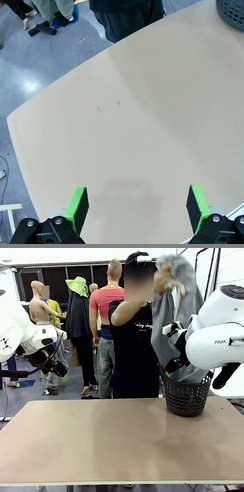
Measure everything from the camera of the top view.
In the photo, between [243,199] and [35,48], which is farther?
[35,48]

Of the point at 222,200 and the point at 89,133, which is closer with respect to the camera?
the point at 222,200

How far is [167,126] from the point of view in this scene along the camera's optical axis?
0.466 meters

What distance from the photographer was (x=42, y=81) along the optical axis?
1709mm

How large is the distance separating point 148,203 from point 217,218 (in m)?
0.373

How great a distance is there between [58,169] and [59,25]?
75.99 inches

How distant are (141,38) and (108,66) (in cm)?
14.0

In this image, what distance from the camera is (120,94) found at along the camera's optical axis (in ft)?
1.694

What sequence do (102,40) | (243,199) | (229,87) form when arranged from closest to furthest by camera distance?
(243,199) → (229,87) → (102,40)

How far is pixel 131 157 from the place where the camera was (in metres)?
0.466

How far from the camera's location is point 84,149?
49.8 centimetres

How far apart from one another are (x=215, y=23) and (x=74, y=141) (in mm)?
586

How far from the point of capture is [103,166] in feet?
1.559

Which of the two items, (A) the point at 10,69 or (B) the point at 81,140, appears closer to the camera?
(B) the point at 81,140

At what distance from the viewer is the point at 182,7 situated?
5.390 feet

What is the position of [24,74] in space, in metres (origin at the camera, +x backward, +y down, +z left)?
(-1.798, -0.516, 1.041)

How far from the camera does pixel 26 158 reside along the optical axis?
1.741 ft

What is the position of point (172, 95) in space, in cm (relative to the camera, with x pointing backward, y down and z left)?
(-48.3, -6.9, -13.4)

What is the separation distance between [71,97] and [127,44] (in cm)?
24.0

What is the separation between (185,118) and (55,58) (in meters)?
1.658

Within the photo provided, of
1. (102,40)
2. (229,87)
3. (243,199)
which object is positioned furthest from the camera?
(102,40)

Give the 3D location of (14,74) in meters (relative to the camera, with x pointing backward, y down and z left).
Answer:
(-1.845, -0.557, 1.214)

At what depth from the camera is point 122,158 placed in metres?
0.470
